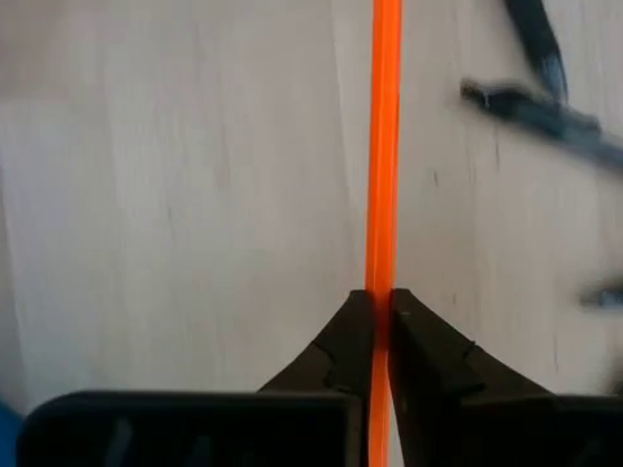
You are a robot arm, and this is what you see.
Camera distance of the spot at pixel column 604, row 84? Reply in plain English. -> Maybe 0.15 meters.
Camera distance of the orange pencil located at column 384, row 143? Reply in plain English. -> Maybe 0.10 meters.
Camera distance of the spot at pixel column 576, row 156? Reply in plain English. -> Maybe 0.15 meters.
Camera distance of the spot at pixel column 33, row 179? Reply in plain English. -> Maybe 0.18 meters.
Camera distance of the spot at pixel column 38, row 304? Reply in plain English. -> Maybe 0.18 meters.
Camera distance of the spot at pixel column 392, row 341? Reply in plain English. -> Maybe 0.09 meters.
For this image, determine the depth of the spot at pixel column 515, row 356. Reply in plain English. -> It's 0.16 meters away.
